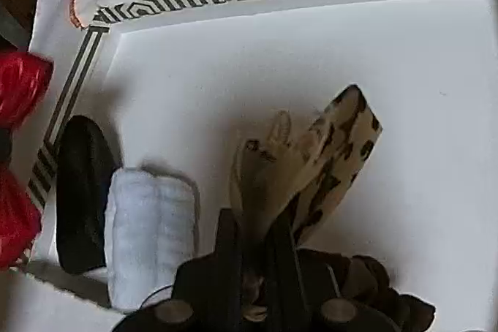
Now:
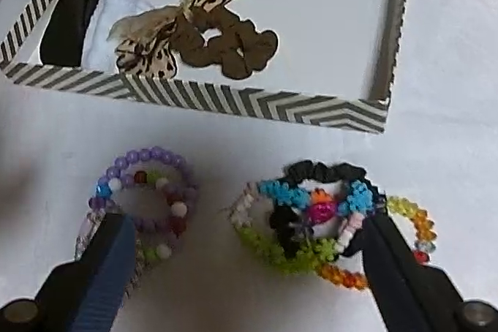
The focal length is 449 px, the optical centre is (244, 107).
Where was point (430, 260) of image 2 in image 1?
out of view
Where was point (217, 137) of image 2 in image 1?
out of view
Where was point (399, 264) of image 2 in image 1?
on the gripper
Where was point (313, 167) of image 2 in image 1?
out of view
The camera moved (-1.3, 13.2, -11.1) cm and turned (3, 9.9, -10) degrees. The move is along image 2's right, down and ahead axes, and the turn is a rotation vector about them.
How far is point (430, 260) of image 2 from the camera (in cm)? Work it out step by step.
In image 1: out of view, so can't triangulate
Estimated depth ~ 22.6 cm
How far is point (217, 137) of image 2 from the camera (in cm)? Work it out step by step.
In image 1: out of view, so can't triangulate
Estimated depth ~ 30.2 cm
